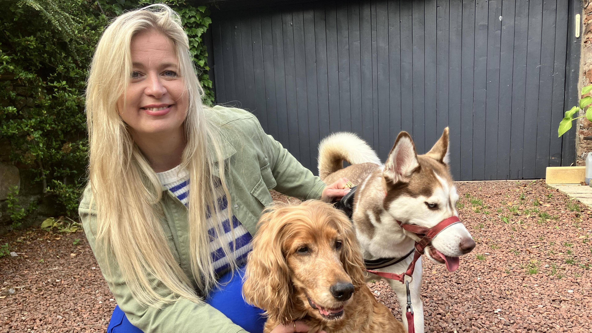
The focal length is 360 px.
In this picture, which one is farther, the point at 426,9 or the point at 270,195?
the point at 426,9

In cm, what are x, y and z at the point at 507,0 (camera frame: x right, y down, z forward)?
(371, -291, 633)

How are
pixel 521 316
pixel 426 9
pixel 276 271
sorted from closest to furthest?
pixel 276 271 < pixel 521 316 < pixel 426 9

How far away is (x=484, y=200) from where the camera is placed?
19.1 feet

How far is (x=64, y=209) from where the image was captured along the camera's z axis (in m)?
5.07

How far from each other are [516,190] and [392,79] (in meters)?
2.93

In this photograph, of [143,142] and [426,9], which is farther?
[426,9]

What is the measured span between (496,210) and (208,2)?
5.89m

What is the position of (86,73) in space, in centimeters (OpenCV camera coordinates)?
(-269, -119, 463)

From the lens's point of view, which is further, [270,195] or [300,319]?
[270,195]

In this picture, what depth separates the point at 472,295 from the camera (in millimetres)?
3312

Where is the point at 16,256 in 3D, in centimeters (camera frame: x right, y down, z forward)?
(-319, 103, 412)

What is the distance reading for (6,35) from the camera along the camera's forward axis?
416 cm

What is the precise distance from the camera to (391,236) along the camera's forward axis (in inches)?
91.4

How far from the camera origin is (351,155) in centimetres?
381

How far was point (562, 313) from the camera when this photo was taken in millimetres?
2941

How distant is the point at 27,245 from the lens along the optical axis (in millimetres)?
4375

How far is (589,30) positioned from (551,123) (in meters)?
1.60

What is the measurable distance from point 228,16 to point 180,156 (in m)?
5.68

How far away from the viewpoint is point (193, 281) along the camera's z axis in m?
2.18

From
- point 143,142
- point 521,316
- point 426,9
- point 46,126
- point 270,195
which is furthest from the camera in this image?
point 426,9

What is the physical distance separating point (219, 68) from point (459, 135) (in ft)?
16.0

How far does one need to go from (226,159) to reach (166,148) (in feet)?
1.12
